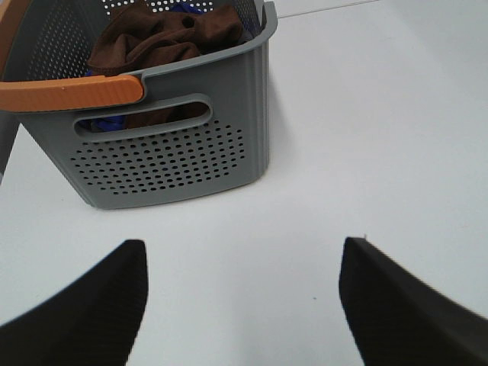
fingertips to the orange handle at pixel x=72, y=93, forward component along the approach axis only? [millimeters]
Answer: 192 millimeters
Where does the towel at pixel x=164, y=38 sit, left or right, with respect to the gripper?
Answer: Left
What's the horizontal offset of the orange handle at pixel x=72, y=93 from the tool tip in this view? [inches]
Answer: 5.0 inches to the left
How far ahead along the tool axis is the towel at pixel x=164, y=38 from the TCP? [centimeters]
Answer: 34.4 centimeters
